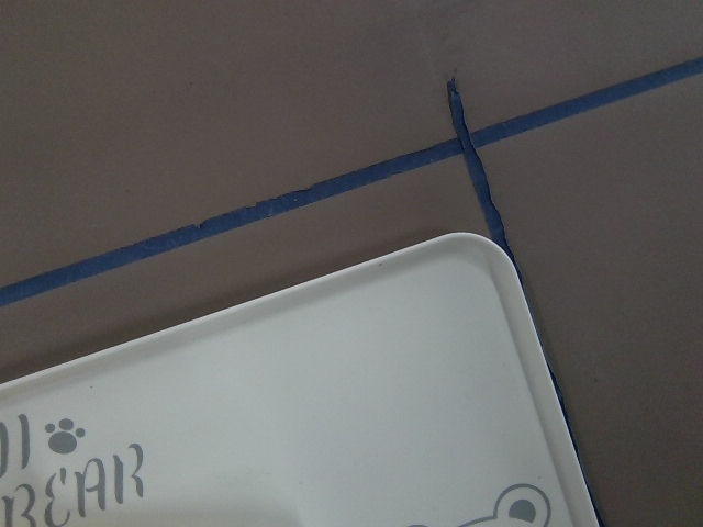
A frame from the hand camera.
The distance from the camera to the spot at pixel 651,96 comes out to 0.323 m.
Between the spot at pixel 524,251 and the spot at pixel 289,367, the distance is 0.157 m.
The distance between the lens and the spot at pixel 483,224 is 0.309 m.
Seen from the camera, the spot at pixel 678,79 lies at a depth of 0.325 m.
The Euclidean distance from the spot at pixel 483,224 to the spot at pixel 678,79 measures 0.161 m.
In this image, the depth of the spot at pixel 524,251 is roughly 0.311 m.
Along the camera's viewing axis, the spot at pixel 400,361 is 0.299 m out.
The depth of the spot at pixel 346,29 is 0.303 m.
